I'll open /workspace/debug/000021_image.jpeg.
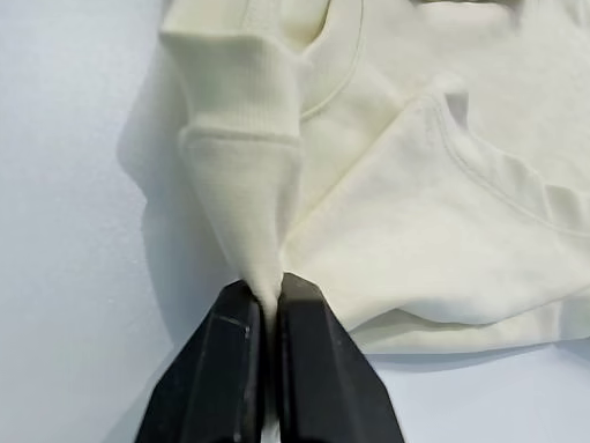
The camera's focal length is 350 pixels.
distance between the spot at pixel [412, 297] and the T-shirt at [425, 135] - 6 cm.
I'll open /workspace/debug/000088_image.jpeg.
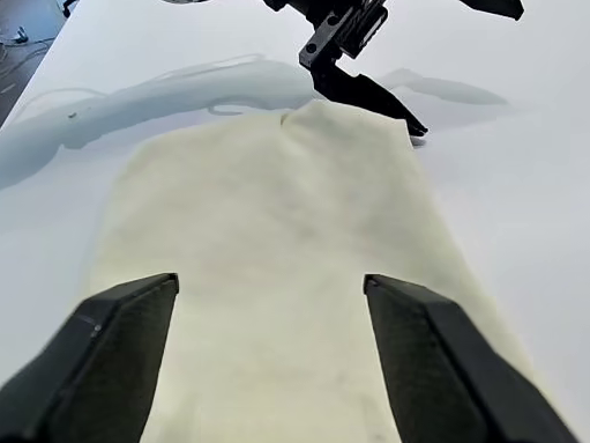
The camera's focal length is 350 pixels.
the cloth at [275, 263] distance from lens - 17 cm.
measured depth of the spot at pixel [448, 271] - 16 cm.
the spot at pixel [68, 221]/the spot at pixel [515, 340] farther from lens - The spot at pixel [68, 221].
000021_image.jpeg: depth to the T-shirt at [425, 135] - 14 cm.
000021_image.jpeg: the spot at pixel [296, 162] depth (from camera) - 10 cm.
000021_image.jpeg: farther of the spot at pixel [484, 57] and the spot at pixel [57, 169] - The spot at pixel [484, 57].
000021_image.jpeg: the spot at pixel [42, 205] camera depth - 9 cm.
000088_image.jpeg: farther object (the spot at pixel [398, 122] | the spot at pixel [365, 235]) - The spot at pixel [398, 122].
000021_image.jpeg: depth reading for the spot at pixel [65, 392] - 8 cm.
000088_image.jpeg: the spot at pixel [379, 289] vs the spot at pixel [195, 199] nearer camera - The spot at pixel [379, 289].
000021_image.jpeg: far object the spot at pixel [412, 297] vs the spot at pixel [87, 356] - The spot at pixel [412, 297].
